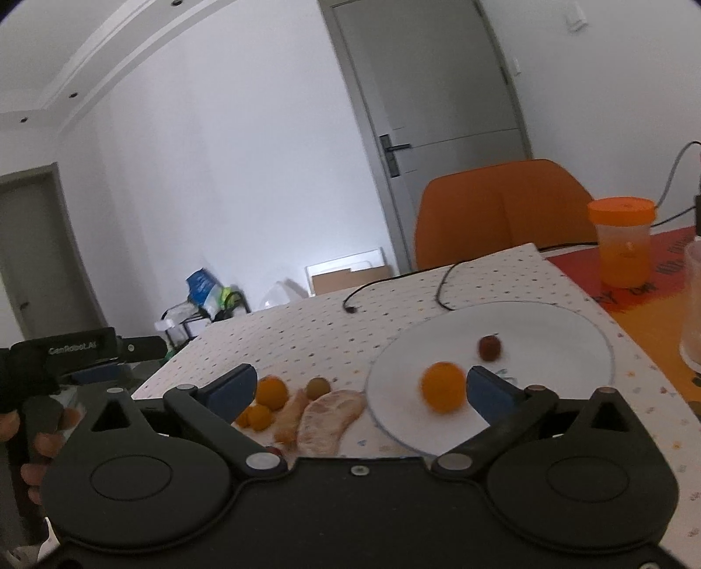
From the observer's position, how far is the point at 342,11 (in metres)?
1.340

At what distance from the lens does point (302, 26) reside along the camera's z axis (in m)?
1.407

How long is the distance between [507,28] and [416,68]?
55.5cm

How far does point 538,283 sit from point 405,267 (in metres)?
1.421

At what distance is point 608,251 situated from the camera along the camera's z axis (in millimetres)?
338

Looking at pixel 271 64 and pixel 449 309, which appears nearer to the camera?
pixel 449 309

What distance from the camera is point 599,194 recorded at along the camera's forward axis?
38.09 inches

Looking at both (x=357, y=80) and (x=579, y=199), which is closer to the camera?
(x=579, y=199)

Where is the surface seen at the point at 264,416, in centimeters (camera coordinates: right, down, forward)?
(-9.6, 12.7, 30.3)

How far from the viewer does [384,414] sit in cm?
23.3

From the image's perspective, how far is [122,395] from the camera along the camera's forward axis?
0.234 feet

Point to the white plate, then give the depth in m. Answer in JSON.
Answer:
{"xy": [548, 324], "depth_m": 0.281}

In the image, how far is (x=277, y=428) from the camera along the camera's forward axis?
0.877 ft

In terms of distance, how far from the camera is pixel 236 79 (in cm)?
155.8

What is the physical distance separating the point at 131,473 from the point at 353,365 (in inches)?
13.24

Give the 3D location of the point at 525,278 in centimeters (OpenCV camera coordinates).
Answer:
(24.7, -1.9, 44.9)

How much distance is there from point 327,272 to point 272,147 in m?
0.798

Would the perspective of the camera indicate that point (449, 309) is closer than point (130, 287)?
Yes
